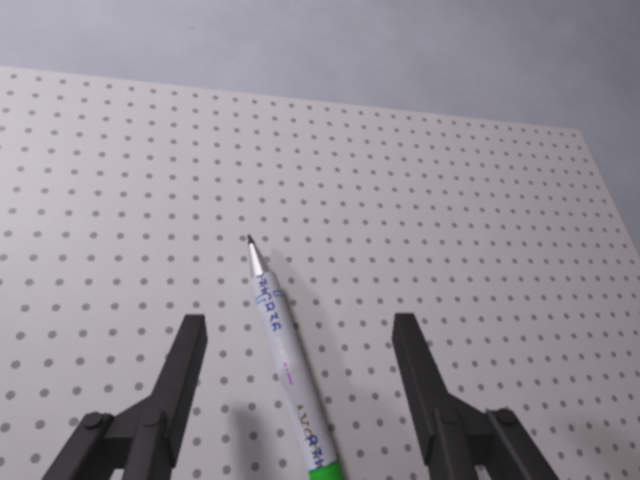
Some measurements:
Estimate how far from the lens the point at (590,198) is. about 300mm
Seen from the camera, which is farther off, the marker at (292,371) or the point at (296,58)? the point at (296,58)
Which has more distance from the camera: the point at (391,375) or the point at (358,216)? the point at (358,216)
How far away does the point at (156,232) sit from the point where this was shot? about 203mm
depth of the point at (71,316) about 177mm
does the point at (211,366) exceed 100mm in distance from the camera yes
